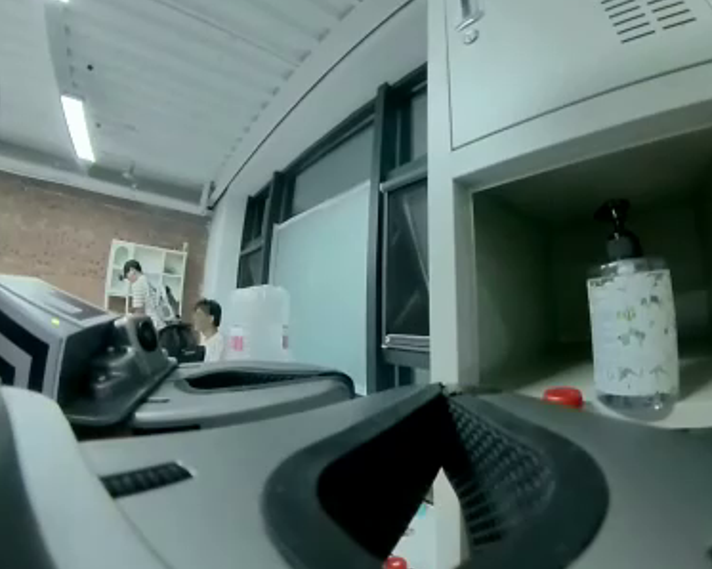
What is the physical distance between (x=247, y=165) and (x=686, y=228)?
3188 mm

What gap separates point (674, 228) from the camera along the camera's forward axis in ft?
0.978

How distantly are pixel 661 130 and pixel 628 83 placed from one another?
0.141ft

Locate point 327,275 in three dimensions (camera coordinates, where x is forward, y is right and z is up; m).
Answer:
(1.901, -0.184, 0.054)

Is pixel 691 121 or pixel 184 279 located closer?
pixel 691 121

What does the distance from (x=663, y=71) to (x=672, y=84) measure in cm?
1.4

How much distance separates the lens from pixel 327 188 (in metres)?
2.169

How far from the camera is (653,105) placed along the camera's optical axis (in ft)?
0.324

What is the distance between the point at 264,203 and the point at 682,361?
361.0 cm

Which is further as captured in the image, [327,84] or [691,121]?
[327,84]

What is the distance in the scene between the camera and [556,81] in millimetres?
156

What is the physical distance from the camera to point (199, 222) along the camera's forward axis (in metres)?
4.097

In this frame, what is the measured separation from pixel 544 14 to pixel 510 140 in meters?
0.141

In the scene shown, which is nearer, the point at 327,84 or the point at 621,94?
the point at 621,94

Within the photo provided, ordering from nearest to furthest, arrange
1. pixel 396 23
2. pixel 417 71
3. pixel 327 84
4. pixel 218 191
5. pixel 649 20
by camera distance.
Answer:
pixel 649 20
pixel 396 23
pixel 417 71
pixel 327 84
pixel 218 191

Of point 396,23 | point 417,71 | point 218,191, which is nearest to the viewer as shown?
point 396,23

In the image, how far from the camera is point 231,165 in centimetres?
306.2

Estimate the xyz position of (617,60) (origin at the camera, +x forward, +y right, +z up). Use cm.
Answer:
(11.3, 18.1, 16.4)

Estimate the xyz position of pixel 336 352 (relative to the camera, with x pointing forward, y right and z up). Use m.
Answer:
(1.761, -0.119, -0.401)

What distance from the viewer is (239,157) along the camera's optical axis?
2.845 metres

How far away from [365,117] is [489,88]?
5.929 ft

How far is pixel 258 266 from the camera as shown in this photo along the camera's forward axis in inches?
120.41

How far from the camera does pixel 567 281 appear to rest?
448 millimetres
